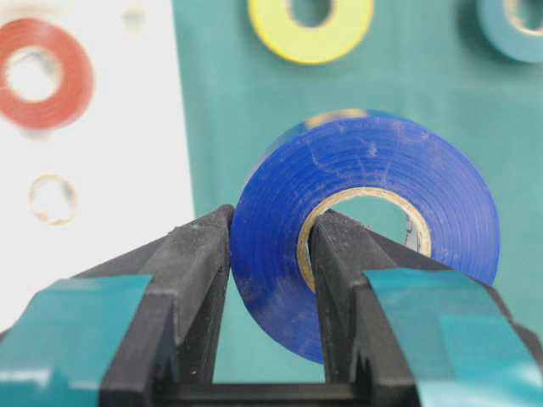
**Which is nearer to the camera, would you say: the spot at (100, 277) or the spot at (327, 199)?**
The spot at (100, 277).

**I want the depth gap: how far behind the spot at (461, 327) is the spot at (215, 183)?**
12.5 inches.

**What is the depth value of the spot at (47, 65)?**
15.2 inches.

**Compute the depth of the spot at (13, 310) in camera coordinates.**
16.1 inches.

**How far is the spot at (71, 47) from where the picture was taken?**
14.3 inches.

